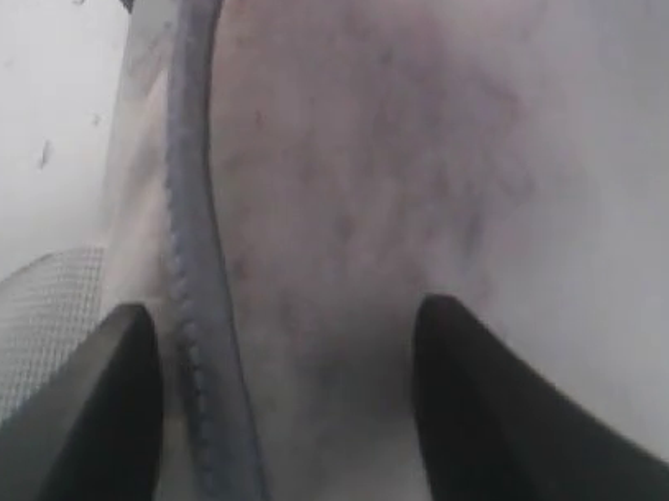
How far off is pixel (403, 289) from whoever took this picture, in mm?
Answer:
134 mm
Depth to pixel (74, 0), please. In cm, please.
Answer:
25.5 cm
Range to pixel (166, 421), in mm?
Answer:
118 mm
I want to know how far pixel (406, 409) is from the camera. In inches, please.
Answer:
5.2 in
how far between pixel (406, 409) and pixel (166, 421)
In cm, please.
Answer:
3.8 cm
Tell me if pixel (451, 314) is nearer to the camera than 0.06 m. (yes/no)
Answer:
no
